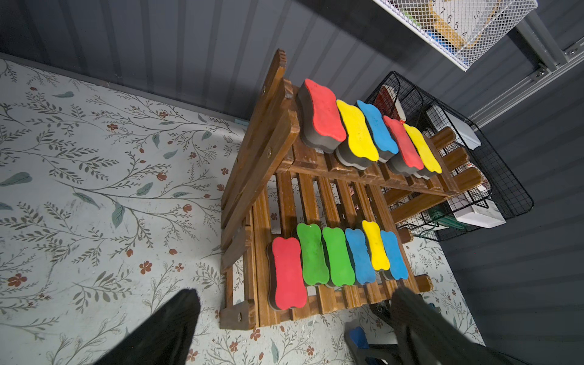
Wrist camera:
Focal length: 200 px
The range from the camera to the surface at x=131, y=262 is 0.30 meters.
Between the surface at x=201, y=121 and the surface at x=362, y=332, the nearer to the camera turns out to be the surface at x=362, y=332.
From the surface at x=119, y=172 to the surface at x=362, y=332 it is 0.52 meters.
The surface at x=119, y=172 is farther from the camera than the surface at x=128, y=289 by 0.06 meters.
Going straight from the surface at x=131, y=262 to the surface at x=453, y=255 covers 0.89 meters.
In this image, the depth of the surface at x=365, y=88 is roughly 0.54 meters.
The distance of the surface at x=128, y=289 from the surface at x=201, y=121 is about 0.33 meters.
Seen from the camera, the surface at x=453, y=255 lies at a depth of 0.70 meters.
